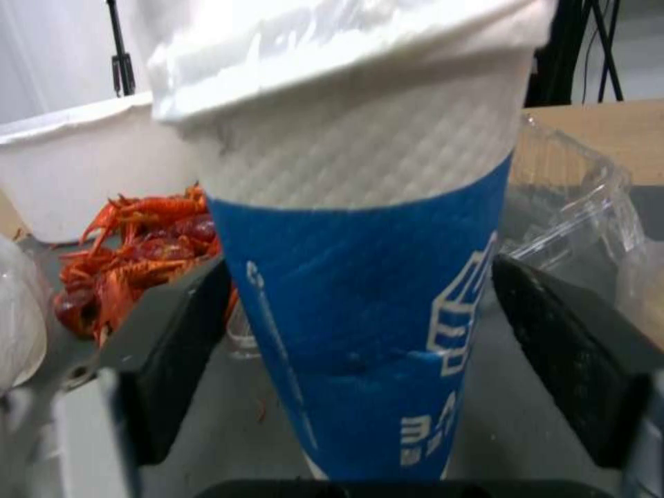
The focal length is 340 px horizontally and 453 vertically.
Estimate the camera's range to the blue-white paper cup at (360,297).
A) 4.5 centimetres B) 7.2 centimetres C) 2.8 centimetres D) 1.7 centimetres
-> B
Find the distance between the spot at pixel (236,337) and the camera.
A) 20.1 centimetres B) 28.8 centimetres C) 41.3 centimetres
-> A
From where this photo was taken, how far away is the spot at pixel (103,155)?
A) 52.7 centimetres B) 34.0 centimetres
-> B
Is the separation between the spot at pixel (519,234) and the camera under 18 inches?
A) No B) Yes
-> B
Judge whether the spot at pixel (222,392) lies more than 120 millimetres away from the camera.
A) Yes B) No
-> A
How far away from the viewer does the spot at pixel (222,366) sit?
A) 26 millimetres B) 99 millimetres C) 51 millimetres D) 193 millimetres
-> D
